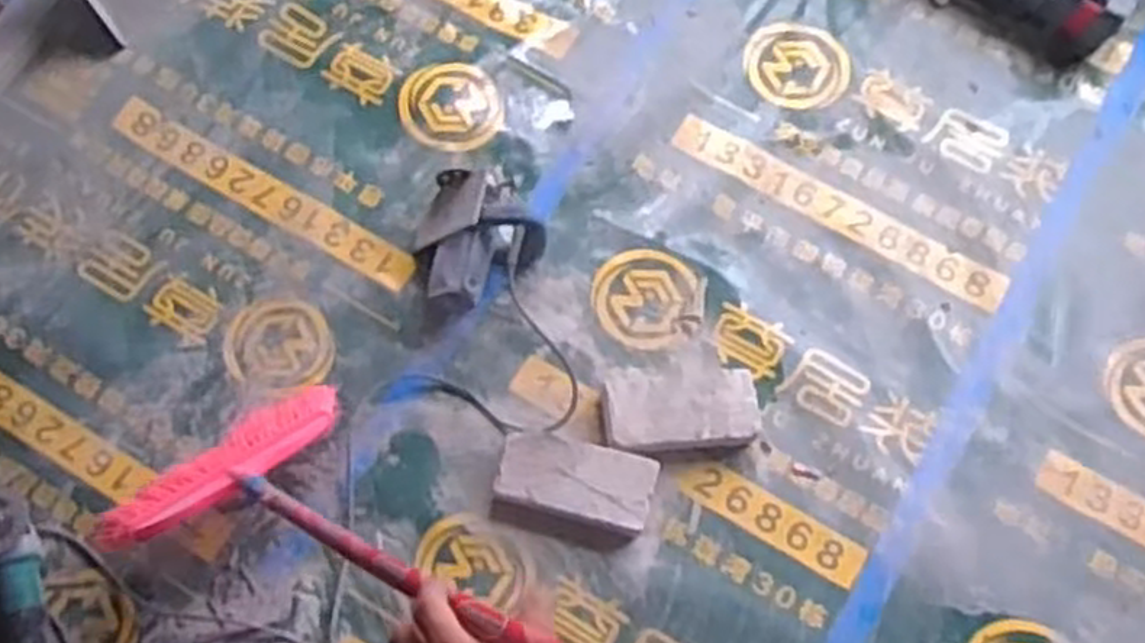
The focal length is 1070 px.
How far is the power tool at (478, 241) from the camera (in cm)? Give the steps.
Opposite edges: (462, 167), (462, 311)
Physical size across the line of sight ≈ 21.3 cm
Size in the image = 311 - 167 = 144 px
Distance = focal length × physical size / size in the image = 1070 × 21.3 / 144 = 158.3 cm
